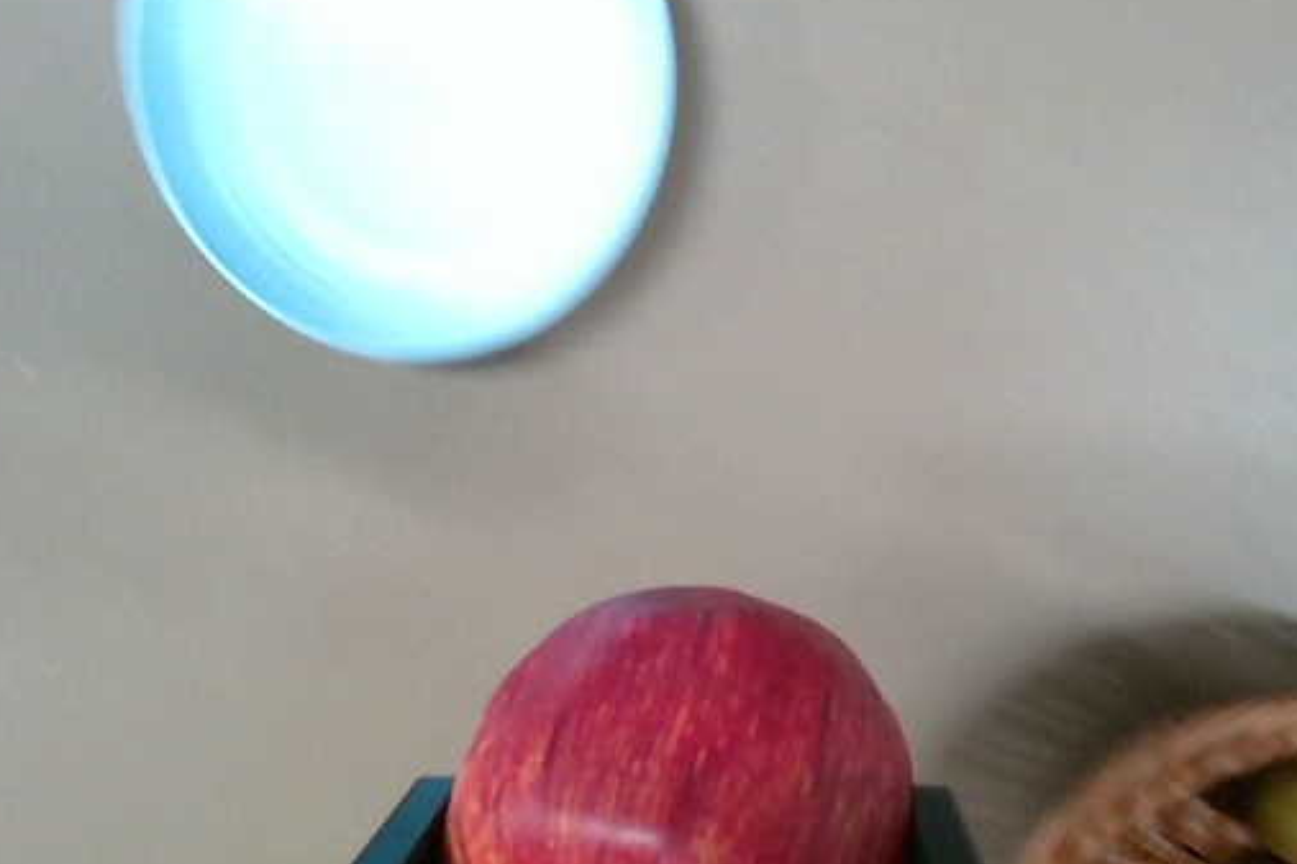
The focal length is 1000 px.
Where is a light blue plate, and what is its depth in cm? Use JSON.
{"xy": [398, 65], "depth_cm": 36.1}
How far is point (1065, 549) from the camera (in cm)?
38.4
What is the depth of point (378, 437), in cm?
40.3
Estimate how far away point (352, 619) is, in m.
0.424
